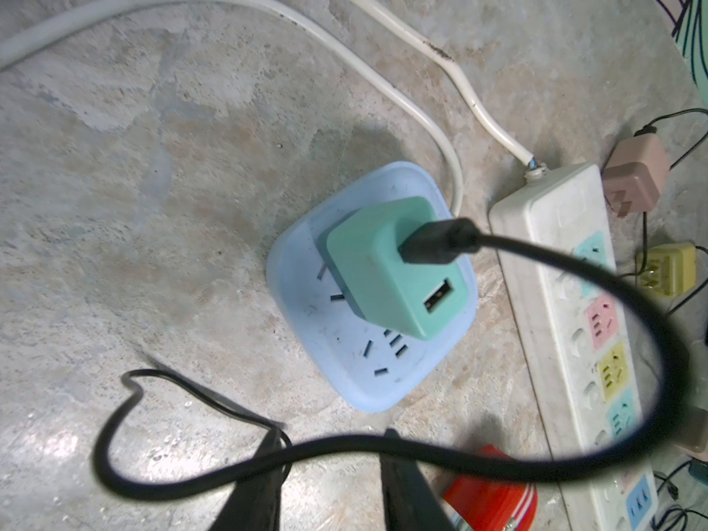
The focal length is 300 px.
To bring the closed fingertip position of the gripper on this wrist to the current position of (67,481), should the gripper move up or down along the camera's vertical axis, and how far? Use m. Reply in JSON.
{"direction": "down", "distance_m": 0.031}

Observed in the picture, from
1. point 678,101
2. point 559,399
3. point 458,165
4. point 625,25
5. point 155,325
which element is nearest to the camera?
point 155,325

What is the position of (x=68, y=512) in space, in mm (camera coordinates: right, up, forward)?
(-119, -96, 112)

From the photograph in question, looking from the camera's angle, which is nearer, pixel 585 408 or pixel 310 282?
pixel 310 282

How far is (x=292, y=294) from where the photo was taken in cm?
12.2

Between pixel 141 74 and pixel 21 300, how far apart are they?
3.80 inches

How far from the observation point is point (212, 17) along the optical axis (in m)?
0.130

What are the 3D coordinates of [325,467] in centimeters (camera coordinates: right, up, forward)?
(-1.7, -10.7, 16.5)

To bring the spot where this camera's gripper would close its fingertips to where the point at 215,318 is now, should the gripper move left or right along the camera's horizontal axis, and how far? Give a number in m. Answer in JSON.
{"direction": "left", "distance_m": 0.058}

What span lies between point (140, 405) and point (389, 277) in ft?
0.401

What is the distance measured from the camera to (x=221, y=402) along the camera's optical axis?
0.454 feet

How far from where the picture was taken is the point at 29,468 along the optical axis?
0.106 m

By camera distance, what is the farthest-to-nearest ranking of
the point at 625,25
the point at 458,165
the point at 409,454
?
the point at 625,25 → the point at 458,165 → the point at 409,454

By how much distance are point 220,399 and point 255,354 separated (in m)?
0.026

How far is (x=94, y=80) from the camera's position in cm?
11.1

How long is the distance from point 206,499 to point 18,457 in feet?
0.252

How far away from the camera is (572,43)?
0.828 feet

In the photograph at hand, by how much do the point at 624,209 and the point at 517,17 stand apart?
17.0cm

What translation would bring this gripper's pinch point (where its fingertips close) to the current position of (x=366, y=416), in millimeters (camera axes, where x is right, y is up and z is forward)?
(14, -32, 82)

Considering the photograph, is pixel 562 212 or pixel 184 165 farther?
pixel 562 212

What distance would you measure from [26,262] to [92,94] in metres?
0.066

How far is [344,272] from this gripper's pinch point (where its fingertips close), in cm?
5.2

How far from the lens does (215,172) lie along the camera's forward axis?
13.3 cm

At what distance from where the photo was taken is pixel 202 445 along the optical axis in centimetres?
13.5

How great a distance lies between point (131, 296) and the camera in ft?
0.393

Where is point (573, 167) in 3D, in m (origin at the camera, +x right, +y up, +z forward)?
(0.151, 0.064, 0.221)

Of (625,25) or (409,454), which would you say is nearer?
(409,454)
